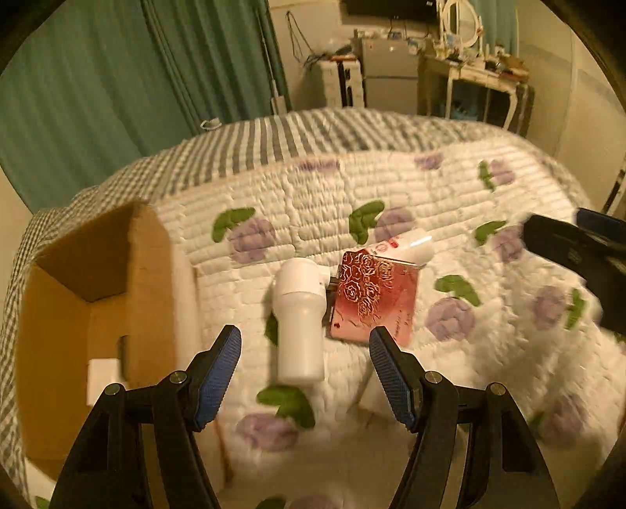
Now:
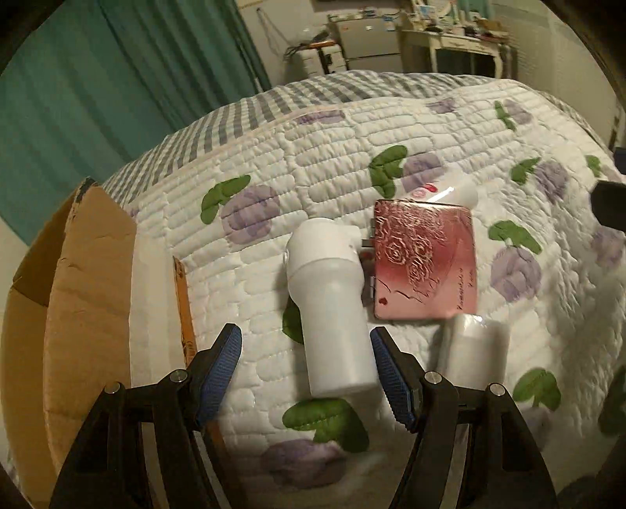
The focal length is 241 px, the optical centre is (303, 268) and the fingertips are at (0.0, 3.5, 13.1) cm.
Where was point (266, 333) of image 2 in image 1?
[252, 334]
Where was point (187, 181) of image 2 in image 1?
[203, 200]
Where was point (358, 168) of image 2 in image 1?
[341, 216]
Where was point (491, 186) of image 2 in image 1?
[454, 242]
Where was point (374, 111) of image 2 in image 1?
[365, 165]
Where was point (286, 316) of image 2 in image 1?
[268, 323]
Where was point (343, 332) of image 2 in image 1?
[305, 343]
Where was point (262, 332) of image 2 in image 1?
[249, 333]
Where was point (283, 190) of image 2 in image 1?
[279, 226]
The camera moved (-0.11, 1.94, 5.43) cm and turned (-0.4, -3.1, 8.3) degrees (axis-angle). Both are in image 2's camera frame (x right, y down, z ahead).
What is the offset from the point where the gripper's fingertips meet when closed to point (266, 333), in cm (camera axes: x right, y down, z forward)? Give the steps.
In image 1: (252, 334)
Lens distortion: too large to triangulate
Depth ≈ 13.7 cm
Right of the camera ≈ -2.2 cm
Down from the camera ≈ 3.9 cm
Offset = (right, down, depth) − fingertips = (-2.2, 3.9, 13.7) − (0.0, 3.5, 13.1) = (-2.2, 0.4, 0.6) cm
If I closed now, would that point be between the fingertips? maybe
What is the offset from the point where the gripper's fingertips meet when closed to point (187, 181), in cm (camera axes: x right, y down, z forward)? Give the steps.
In image 1: (203, 200)
Lens distortion: too large to triangulate
Depth ≈ 19.2 cm
Right of the camera ≈ -10.6 cm
Down from the camera ≈ -7.9 cm
Offset = (right, down, depth) − fingertips = (-10.6, -7.9, 19.2) − (0.0, 3.5, 13.1) = (-10.6, -11.4, 6.1) cm
If I closed now, would that point be between the fingertips? no
